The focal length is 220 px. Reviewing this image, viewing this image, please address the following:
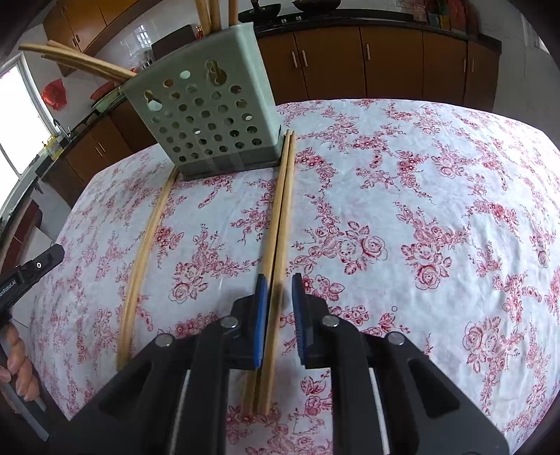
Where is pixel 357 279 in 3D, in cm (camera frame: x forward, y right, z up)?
(12.7, 4.9, -3.2)

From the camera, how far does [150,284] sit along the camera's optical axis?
0.530ft

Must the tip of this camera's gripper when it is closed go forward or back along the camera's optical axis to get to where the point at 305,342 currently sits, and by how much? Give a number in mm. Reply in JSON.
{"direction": "back", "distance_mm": 57}

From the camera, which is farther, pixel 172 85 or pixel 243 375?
pixel 172 85

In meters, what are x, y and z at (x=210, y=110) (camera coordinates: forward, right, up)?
(0.162, -0.060, 0.104)

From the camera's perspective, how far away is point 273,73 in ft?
3.367

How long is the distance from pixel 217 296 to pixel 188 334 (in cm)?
3.6

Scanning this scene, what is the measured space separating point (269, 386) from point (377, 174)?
7.20 inches

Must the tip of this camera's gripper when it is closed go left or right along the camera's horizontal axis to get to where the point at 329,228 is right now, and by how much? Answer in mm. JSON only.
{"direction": "right", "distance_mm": 35}

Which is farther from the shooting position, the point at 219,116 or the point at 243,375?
the point at 219,116

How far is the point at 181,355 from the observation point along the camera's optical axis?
0.064 metres

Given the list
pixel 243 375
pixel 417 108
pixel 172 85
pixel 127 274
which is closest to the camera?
pixel 243 375

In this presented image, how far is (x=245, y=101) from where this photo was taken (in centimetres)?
15.8

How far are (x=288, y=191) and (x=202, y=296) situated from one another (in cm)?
10.8

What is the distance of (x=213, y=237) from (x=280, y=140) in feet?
0.391

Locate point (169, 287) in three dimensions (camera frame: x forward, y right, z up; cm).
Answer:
(15.5, -8.9, -4.8)

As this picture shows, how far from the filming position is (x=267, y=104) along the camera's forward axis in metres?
0.168

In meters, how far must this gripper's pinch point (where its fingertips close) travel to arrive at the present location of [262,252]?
0.035

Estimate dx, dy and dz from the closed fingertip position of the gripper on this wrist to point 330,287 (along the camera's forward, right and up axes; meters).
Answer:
(-0.001, 0.031, 0.000)

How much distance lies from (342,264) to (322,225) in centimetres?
3.5

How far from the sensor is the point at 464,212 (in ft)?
0.424

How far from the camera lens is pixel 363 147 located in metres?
0.200

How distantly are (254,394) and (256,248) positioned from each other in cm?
10.3

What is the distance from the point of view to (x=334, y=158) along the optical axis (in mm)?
199

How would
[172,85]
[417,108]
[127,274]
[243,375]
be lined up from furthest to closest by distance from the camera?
[417,108]
[127,274]
[172,85]
[243,375]

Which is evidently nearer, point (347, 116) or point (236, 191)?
point (236, 191)

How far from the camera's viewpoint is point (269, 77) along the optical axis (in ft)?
3.443
